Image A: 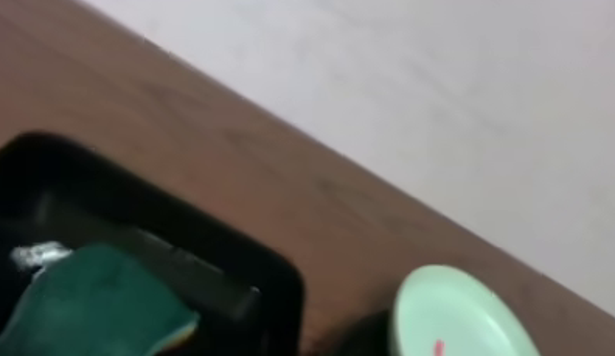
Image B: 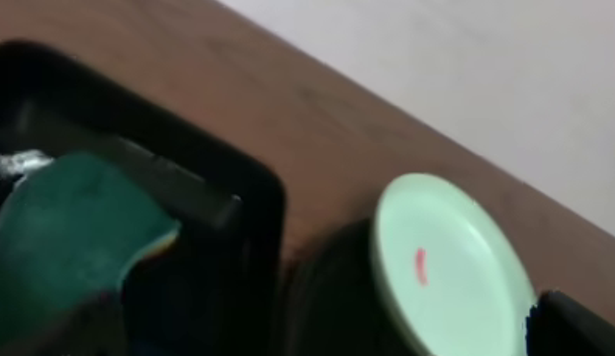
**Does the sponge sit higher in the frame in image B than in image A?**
Yes.

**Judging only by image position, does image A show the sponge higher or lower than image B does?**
Lower.

